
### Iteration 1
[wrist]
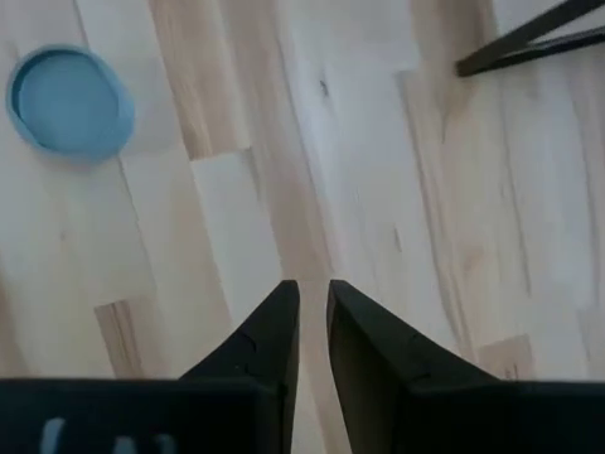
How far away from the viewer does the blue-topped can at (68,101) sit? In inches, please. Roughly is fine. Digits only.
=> 9
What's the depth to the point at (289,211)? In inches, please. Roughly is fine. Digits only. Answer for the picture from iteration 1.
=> 11
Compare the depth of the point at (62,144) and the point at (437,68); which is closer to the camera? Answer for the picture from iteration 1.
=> point at (62,144)

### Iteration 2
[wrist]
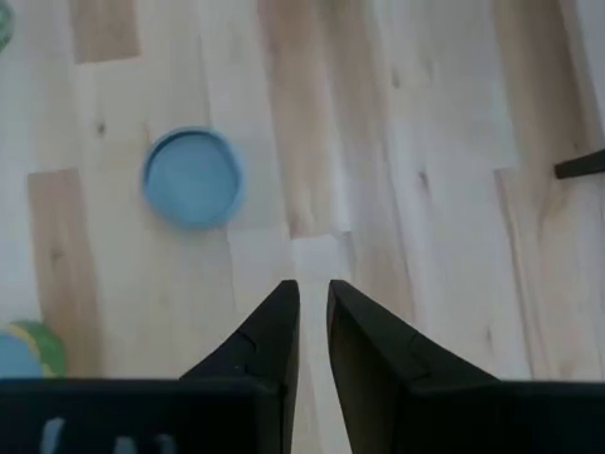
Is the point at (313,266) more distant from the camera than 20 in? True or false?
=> False

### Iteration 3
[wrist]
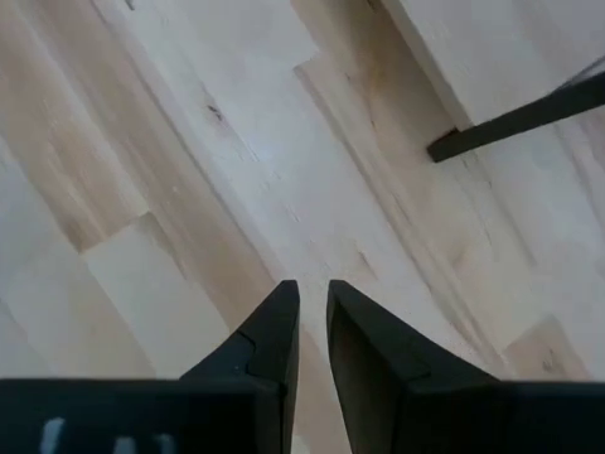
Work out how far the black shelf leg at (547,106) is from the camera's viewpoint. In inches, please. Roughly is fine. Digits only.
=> 6
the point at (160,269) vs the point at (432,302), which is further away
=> point at (432,302)

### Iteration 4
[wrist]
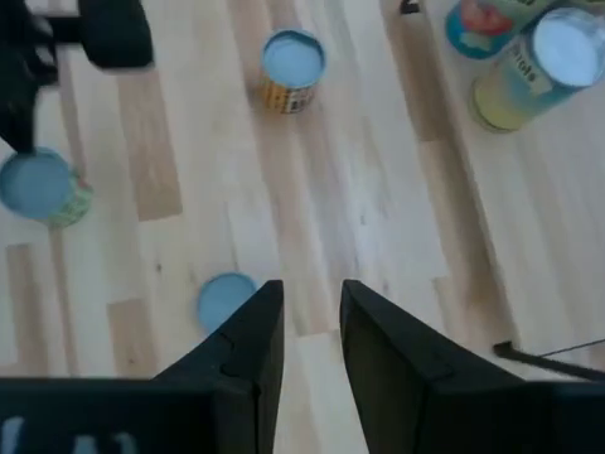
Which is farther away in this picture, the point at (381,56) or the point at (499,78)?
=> point at (381,56)
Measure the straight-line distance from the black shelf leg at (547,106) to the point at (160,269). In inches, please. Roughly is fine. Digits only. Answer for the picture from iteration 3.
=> 8
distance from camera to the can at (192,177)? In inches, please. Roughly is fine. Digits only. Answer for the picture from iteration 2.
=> 10
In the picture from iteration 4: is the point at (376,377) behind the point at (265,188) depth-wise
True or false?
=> False
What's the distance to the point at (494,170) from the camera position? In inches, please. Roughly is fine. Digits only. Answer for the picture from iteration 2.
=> 12
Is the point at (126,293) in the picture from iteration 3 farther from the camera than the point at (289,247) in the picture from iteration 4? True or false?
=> False
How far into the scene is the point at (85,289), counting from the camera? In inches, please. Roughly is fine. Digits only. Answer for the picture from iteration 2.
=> 11
